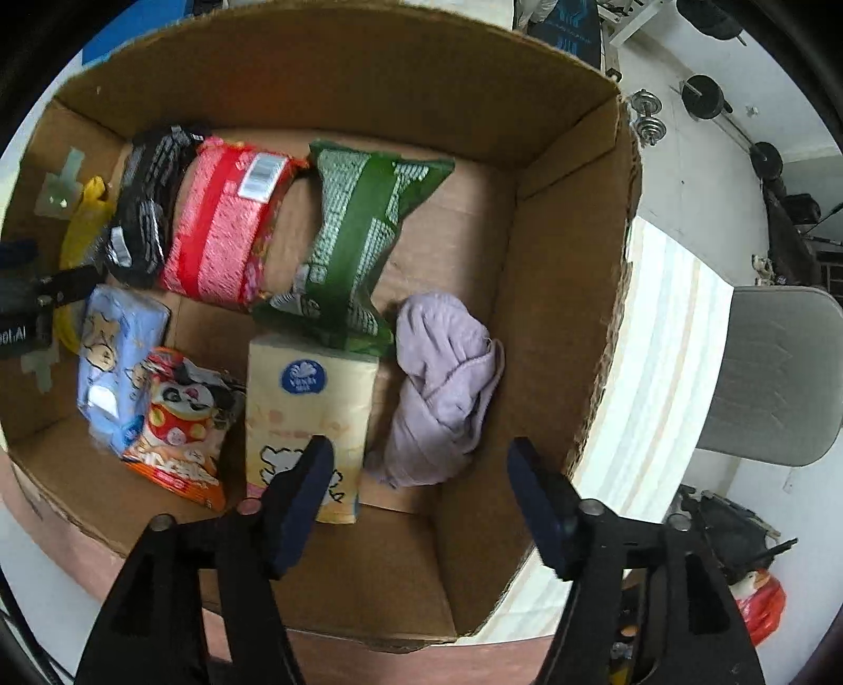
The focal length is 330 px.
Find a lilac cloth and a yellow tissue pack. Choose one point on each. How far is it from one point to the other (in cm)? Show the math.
Lilac cloth: at (442, 390), depth ~ 14.4 cm
Yellow tissue pack: at (311, 411), depth ~ 13.9 cm
Difference in the image plane ~ 6.0 cm
Depth difference = 14.4 - 13.9 = 0.5 cm
Distance = sqrt(difference in the image plane**2 + depth difference**2) = sqrt(6.0**2 + 0.5**2) = 6.0 cm
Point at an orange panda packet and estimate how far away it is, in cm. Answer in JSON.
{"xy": [178, 421], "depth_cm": 14.1}
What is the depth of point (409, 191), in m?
0.14
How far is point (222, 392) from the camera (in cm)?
15.6
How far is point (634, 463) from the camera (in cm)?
23.6
